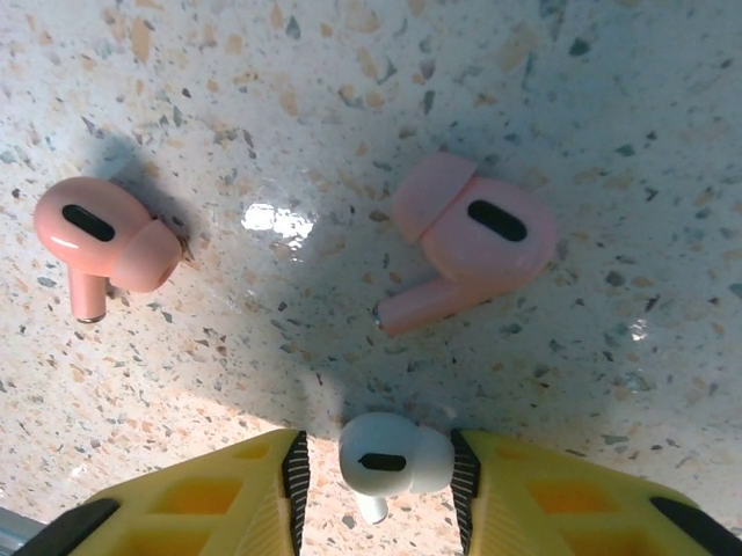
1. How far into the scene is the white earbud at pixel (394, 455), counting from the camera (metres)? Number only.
0.083
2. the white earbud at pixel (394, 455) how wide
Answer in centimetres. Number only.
2.0
